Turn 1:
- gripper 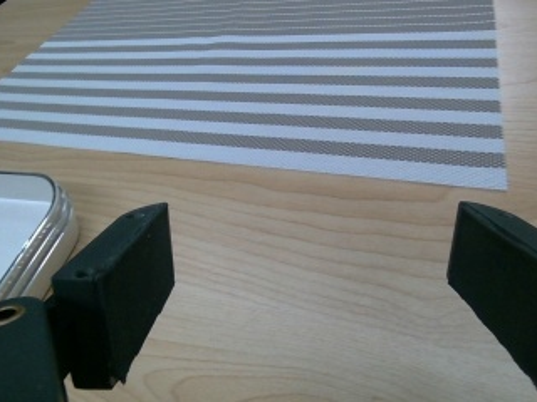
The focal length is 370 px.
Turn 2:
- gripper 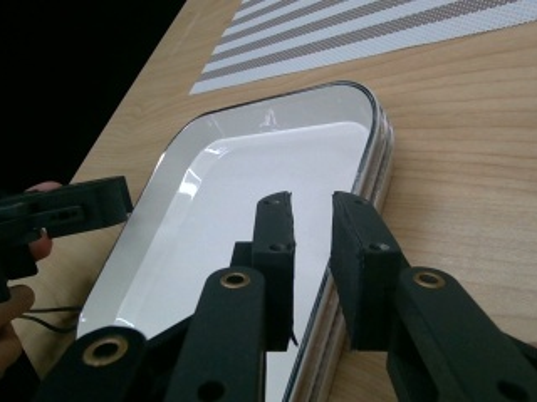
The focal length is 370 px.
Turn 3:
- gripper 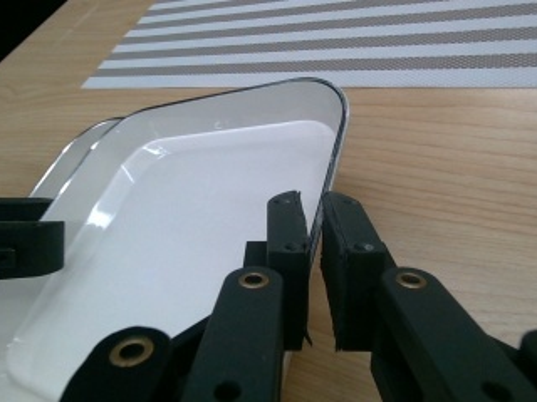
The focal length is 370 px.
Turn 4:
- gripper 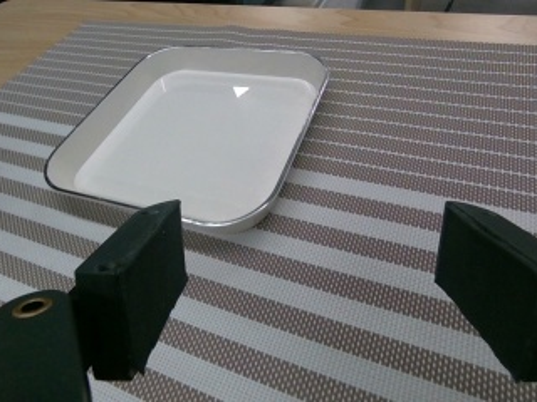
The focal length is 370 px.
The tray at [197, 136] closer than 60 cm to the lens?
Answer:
Yes
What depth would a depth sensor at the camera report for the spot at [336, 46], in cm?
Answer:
About 28.6 cm
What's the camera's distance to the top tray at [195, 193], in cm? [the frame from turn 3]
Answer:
About 18.8 cm
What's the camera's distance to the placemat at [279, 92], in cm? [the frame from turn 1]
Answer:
About 26.6 cm
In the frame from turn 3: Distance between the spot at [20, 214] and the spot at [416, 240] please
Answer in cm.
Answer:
About 19.0 cm
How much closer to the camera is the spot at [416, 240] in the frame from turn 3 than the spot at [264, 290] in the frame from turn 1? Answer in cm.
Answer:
2.9 cm
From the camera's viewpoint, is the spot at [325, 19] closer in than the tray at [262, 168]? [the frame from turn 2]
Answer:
No
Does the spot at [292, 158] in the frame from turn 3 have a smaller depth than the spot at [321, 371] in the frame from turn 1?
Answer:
No
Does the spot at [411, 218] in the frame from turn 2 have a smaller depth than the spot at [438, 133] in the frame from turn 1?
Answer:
Yes
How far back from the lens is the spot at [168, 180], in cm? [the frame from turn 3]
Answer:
About 20.2 cm
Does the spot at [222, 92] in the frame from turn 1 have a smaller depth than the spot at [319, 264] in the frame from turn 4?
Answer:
No
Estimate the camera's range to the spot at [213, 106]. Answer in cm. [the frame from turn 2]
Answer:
About 29.4 cm
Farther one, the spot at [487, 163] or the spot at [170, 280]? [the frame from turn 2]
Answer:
The spot at [170, 280]
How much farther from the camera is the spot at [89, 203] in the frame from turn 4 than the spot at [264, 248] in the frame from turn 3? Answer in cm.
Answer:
14.0 cm
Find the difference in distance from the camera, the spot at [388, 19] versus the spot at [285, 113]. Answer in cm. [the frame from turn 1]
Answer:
About 4.6 cm
